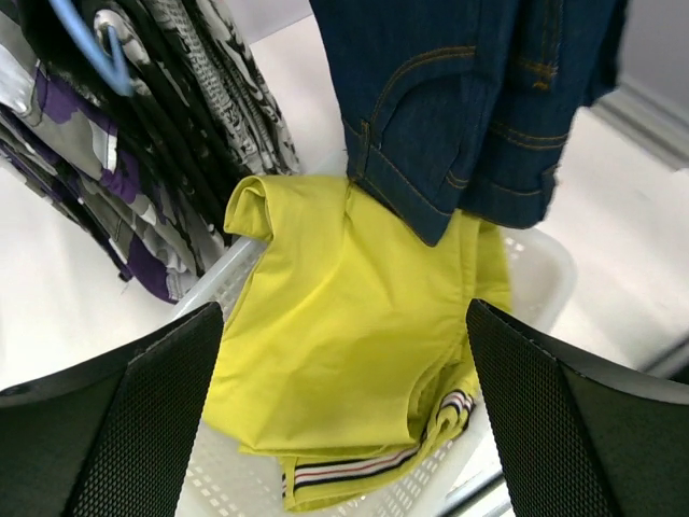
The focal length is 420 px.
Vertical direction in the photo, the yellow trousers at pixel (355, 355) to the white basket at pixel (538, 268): up.
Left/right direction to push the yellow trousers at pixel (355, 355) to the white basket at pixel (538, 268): right.
